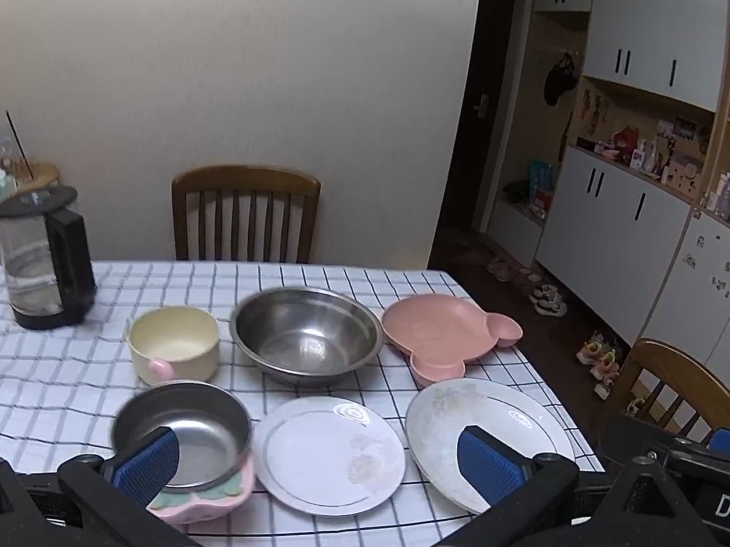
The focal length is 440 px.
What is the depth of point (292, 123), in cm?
120.9
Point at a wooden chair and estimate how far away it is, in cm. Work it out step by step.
Location: (245, 212)
Edges: (172, 211), (316, 215)
Size in pixels = sqrt((316 - 172)^2 + (215 - 211)^2) = 144 px
Physical size: about 44.5 cm
Depth = focal length * physical size / size in pixels = 440 * 44.5 / 144 = 136.0 cm
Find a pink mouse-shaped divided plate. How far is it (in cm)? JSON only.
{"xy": [446, 335], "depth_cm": 64.4}
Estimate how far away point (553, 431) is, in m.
0.48
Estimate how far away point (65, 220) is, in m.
0.45
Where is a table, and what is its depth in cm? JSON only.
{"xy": [33, 380], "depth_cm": 45.2}
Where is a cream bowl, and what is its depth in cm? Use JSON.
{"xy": [174, 342], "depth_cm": 53.6}
